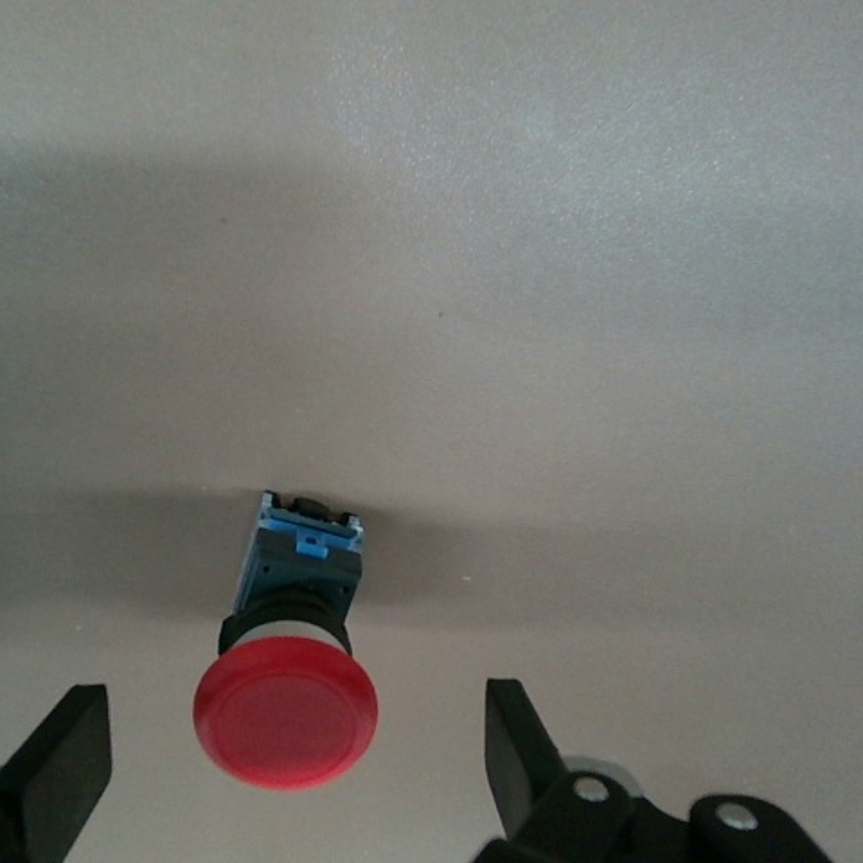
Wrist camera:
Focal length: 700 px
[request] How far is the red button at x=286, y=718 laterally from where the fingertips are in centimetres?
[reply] 0.1 left
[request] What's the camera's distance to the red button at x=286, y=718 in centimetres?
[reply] 14.1
